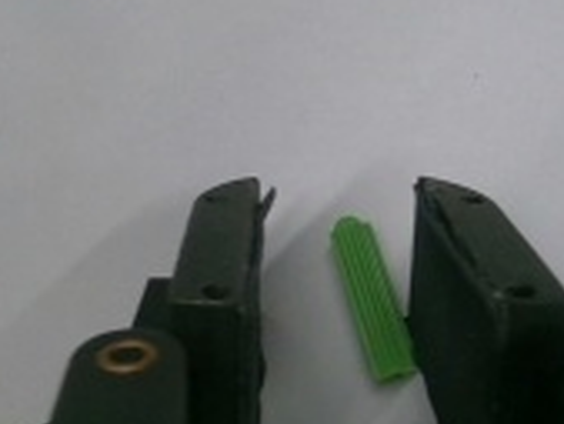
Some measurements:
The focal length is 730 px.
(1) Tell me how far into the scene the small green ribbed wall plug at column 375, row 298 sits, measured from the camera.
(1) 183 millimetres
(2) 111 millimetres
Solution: 2
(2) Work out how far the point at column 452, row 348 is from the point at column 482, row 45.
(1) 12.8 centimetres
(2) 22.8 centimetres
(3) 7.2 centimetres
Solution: 3
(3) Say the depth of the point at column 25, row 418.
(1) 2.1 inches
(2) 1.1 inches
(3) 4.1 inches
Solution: 3
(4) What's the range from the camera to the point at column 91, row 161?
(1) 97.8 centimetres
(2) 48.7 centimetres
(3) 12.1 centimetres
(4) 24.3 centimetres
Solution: 3
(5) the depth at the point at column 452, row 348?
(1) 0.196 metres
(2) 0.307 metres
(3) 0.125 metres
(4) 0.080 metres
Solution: 4
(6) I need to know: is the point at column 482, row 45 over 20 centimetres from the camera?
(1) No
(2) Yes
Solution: 1
